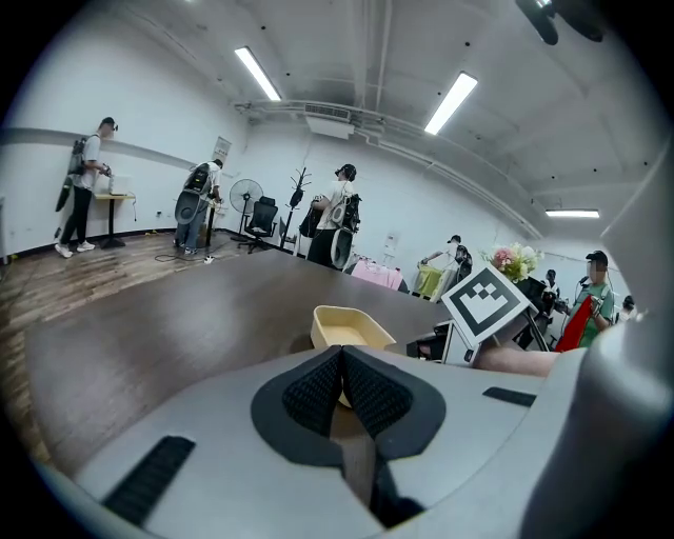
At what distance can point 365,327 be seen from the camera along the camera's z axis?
0.28 m

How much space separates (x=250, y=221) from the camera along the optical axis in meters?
3.17

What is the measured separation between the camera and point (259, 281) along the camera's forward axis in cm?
37.9

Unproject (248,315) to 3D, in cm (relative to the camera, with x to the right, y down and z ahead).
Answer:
(-15.8, 8.4, 25.2)

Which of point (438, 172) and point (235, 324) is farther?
point (438, 172)

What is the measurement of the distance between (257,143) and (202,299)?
4.52 meters

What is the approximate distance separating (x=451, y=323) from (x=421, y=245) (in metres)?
3.46

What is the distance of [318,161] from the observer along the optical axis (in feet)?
10.06

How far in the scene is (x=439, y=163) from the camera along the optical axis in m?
2.33

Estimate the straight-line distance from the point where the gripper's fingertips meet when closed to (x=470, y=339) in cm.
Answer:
11.0

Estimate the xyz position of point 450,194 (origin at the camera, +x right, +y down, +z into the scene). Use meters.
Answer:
(2.454, -1.608, 2.886)

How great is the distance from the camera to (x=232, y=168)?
3.03 m

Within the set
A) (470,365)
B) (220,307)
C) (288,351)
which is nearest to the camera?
(470,365)

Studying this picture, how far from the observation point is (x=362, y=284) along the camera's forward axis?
2.030 feet

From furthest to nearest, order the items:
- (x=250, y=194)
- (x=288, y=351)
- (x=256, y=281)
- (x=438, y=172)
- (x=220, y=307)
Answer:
1. (x=250, y=194)
2. (x=438, y=172)
3. (x=256, y=281)
4. (x=220, y=307)
5. (x=288, y=351)

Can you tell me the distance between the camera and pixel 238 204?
3.04 metres

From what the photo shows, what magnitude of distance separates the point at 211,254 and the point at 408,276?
3.67 m

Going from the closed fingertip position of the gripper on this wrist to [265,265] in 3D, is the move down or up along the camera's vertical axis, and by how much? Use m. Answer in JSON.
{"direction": "up", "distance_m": 0.059}

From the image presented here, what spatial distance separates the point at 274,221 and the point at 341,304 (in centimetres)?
340.3

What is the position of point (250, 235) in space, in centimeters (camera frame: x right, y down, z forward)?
(-201.2, -73.8, 334.1)

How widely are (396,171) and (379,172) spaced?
362 millimetres

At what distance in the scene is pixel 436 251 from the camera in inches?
121.39

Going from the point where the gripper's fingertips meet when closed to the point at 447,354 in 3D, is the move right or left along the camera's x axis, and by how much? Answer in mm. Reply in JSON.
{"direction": "right", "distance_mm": 95}

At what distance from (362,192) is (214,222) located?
3.53 metres

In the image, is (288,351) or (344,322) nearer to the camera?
(288,351)

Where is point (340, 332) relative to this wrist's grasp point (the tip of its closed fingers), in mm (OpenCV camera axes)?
(-3, 65, 168)

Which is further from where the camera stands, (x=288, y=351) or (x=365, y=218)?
(x=365, y=218)
